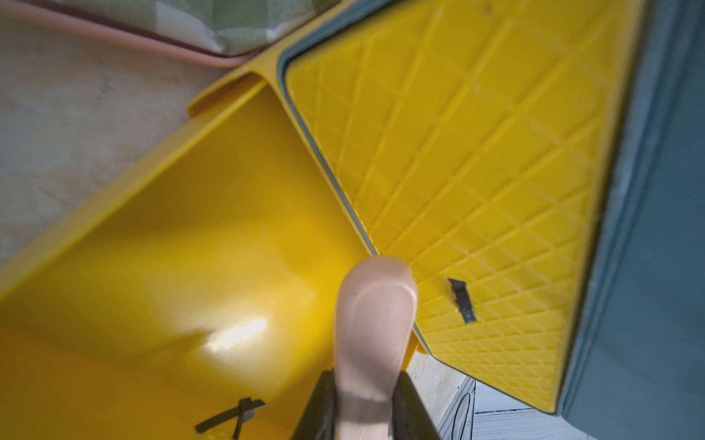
Measured from the camera, the farther of the pulled-out bottom drawer at 180,249 and point 585,270 is the pulled-out bottom drawer at 180,249.
Looking at point 411,248 and point 237,241, the one further back is point 237,241.
Comparing point 262,282 with point 299,393, the nearer to the camera is point 262,282.
In the real scene, point 411,248 and the pulled-out bottom drawer at 180,249 are separated by eleven centimetres, point to point.
